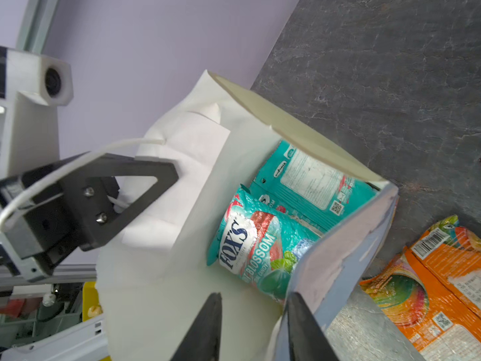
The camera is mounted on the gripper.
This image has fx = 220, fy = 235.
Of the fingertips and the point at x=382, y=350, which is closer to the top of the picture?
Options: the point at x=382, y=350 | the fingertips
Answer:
the fingertips
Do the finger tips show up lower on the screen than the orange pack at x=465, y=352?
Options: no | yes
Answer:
no
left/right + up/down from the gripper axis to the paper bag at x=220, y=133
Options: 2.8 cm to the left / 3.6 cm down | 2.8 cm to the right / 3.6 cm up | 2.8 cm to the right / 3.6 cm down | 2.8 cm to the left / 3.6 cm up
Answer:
2.8 cm to the left / 3.6 cm up
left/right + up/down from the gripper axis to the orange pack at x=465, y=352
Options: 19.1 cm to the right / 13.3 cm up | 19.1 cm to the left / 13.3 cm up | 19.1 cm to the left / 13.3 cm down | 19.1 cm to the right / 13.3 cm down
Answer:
19.1 cm to the right / 13.3 cm down
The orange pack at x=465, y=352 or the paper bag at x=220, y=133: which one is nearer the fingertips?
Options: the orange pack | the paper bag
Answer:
the paper bag
